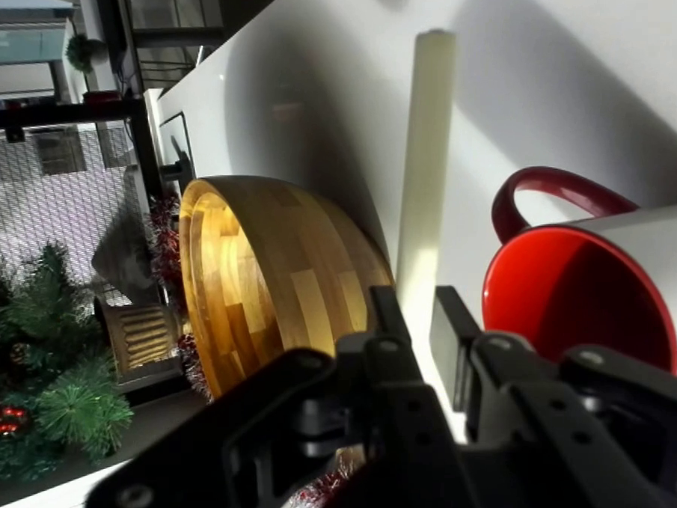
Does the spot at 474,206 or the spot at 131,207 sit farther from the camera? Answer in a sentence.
Looking at the spot at 474,206 and the spot at 131,207, the one further back is the spot at 131,207.

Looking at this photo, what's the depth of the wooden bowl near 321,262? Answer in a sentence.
From the lens, the wooden bowl near 321,262 is about 439 mm away.

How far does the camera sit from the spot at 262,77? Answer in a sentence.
From the lens, the spot at 262,77 is about 689 mm away.

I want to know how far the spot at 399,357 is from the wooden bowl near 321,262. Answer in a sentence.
The actual distance between the spot at 399,357 and the wooden bowl near 321,262 is close to 316 mm.

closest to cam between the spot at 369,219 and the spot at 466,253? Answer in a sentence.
Of the spot at 369,219 and the spot at 466,253, the one in front from the camera's view is the spot at 466,253.

